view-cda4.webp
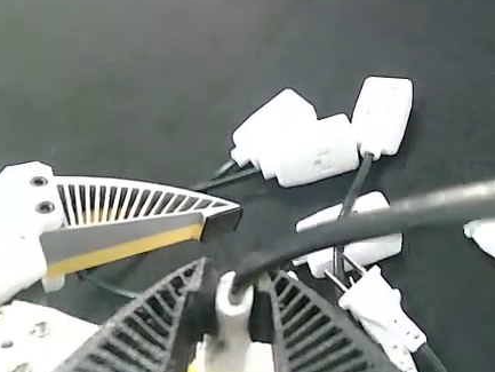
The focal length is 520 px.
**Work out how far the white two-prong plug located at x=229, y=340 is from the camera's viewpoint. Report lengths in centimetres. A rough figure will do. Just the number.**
12

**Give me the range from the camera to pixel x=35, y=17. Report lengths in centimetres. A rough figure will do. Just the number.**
46

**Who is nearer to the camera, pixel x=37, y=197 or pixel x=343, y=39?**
pixel x=37, y=197

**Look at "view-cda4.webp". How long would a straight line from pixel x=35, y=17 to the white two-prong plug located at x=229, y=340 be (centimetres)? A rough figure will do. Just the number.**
43

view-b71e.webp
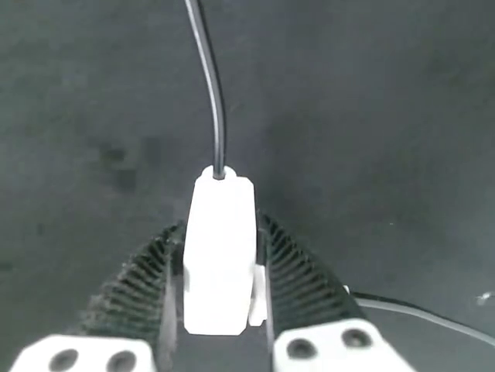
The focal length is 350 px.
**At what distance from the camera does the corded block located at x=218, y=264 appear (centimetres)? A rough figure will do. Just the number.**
11

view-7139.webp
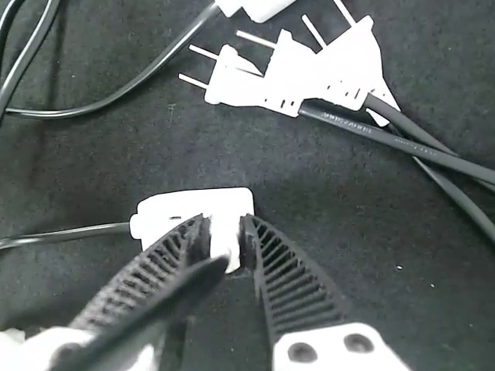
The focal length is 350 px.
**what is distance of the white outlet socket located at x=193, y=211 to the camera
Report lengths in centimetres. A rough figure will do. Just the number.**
14

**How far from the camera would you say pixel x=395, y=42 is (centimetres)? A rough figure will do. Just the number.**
14

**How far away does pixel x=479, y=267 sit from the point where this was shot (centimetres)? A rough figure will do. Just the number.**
14

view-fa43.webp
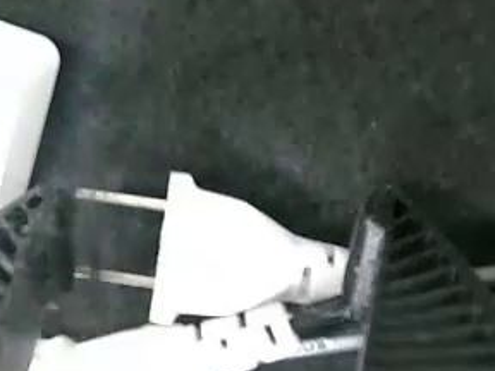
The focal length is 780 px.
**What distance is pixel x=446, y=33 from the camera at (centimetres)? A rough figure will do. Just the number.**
12

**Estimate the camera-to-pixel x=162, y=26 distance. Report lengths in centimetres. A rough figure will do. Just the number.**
13

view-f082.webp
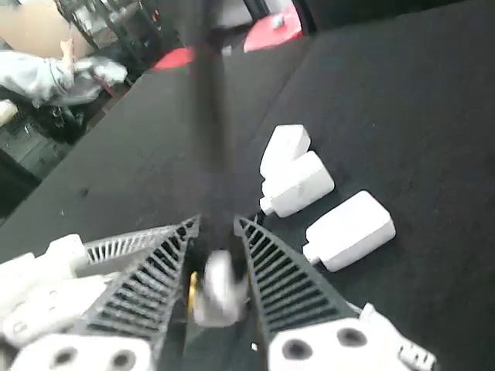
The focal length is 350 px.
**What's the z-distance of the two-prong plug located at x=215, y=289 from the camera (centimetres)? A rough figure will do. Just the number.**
11

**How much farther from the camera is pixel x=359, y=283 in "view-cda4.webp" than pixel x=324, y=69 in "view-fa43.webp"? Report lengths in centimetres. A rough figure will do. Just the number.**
11

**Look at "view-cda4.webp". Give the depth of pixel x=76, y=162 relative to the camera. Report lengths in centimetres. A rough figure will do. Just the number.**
35

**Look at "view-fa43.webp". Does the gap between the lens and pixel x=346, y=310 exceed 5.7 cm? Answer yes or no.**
yes

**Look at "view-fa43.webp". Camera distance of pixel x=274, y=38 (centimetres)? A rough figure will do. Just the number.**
13

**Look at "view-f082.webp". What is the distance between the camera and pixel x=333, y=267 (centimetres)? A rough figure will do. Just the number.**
22

